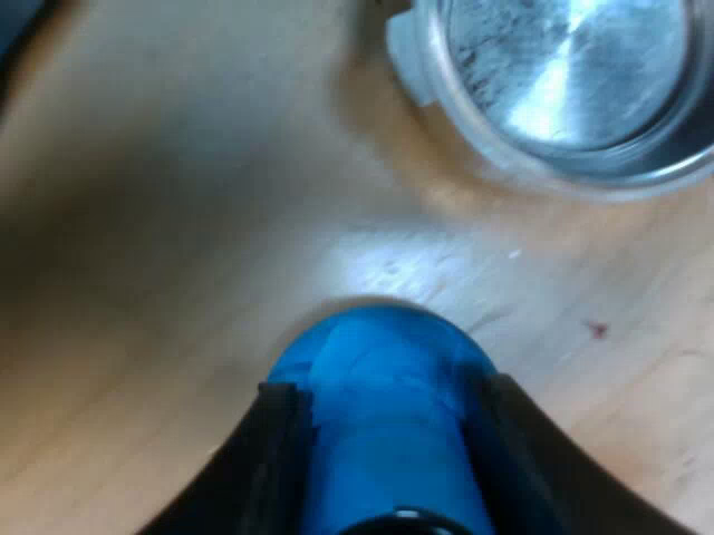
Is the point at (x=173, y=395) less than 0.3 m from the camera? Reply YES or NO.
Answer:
YES
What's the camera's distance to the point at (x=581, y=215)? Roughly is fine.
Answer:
Somewhere near 0.14 m.
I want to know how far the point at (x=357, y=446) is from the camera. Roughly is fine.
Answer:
Somewhere near 0.09 m.
